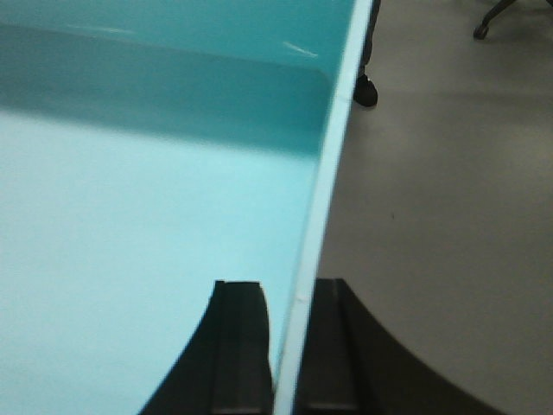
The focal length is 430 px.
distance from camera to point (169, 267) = 0.20 m
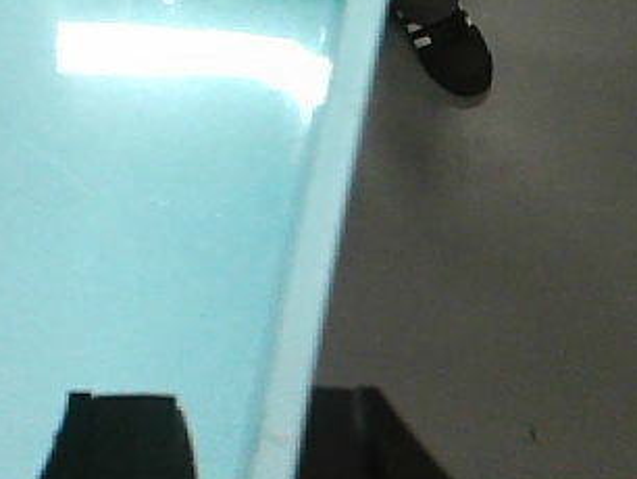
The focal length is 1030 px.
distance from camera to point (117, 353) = 0.17 m
